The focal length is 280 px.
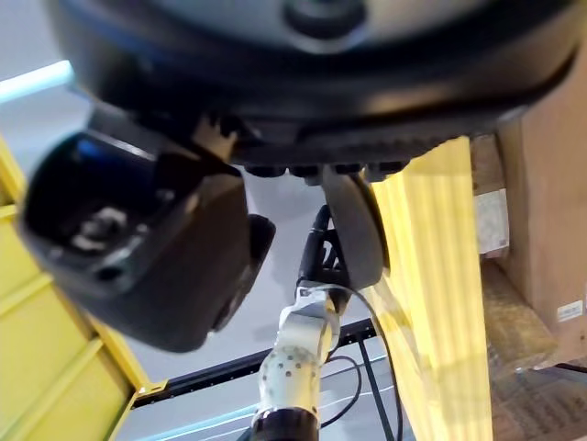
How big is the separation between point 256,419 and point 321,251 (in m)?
0.196

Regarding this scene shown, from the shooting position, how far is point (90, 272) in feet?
0.146

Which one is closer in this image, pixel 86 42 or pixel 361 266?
pixel 86 42

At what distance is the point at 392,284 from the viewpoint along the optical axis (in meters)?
0.278

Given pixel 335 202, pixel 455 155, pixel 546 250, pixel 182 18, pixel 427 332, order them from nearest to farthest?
1. pixel 182 18
2. pixel 455 155
3. pixel 427 332
4. pixel 335 202
5. pixel 546 250

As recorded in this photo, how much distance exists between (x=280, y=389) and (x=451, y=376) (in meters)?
0.140

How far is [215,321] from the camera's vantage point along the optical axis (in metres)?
0.074

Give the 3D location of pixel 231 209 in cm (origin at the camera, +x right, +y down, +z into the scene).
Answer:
(-1.6, -0.4, 6.5)

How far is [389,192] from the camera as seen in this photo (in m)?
0.161

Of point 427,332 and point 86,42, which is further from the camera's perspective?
point 427,332

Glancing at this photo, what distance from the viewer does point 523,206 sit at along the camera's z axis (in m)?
0.362

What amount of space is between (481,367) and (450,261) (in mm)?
94

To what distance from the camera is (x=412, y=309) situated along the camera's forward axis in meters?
0.192

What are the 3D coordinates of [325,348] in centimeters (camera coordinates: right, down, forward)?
(2.6, 12.6, 29.1)

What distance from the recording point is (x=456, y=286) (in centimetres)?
16.9

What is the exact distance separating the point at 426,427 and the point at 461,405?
0.228 ft

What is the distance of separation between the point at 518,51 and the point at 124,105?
0.069 metres

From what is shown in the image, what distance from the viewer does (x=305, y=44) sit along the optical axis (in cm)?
4.1

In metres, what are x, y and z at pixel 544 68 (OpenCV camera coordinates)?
(0.043, -0.028, 0.048)

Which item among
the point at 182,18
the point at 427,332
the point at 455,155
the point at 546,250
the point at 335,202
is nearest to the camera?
the point at 182,18

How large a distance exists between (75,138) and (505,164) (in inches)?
17.38

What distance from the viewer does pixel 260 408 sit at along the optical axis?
24.7 centimetres

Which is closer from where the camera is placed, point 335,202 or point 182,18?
point 182,18
